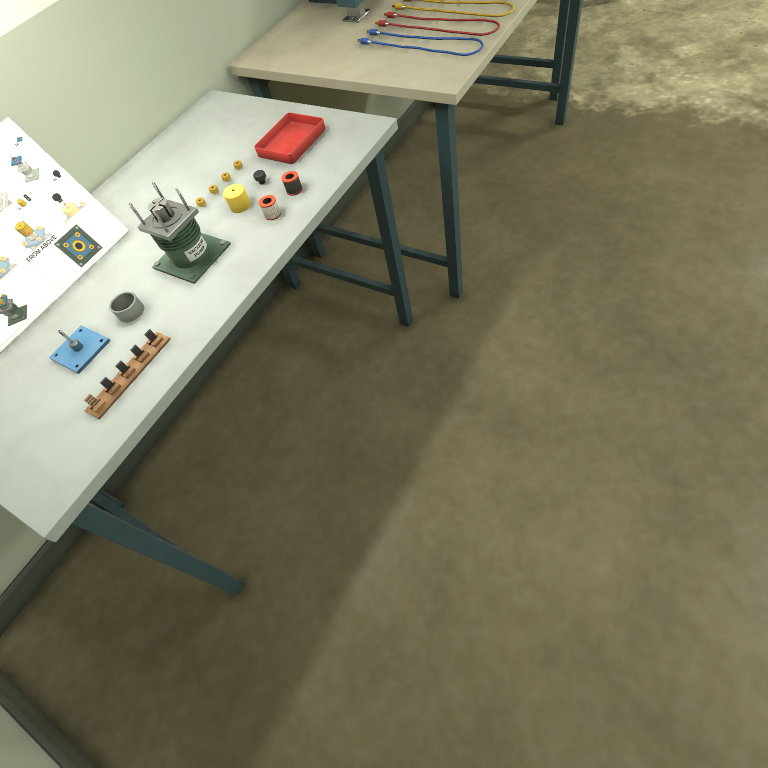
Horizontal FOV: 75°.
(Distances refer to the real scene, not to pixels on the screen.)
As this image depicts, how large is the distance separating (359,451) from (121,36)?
132.7 cm

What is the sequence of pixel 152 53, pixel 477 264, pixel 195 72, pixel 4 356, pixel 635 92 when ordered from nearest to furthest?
pixel 4 356
pixel 152 53
pixel 195 72
pixel 477 264
pixel 635 92

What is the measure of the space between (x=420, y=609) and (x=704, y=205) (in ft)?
6.271

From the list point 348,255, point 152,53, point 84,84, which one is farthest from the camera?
point 348,255

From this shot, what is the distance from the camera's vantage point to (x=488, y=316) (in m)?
1.899

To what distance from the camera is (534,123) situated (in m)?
2.496

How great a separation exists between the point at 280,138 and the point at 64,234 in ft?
1.891

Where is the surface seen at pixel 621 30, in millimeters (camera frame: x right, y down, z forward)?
(1346, -2003, 2824)

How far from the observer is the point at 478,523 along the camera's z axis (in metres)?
1.492

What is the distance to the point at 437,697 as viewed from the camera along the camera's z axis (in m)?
1.276

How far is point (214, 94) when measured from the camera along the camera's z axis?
4.964ft

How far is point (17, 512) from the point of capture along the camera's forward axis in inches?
32.91

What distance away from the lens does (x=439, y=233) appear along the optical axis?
218.6 centimetres

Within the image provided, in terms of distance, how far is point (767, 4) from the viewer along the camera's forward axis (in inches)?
107.10

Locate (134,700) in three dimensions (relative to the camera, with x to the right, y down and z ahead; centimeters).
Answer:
(-69.5, 88.2, 138.9)

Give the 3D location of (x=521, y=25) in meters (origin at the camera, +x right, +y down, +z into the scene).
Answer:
(0.839, -2.188, 3.041)

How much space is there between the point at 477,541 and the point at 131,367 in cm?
104.0

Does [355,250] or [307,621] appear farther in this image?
[355,250]

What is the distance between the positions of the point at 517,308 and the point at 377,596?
1140 millimetres

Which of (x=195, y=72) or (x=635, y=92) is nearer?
(x=195, y=72)

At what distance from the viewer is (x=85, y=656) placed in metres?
1.474

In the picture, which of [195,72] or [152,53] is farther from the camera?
[195,72]

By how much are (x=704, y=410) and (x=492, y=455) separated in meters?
0.674
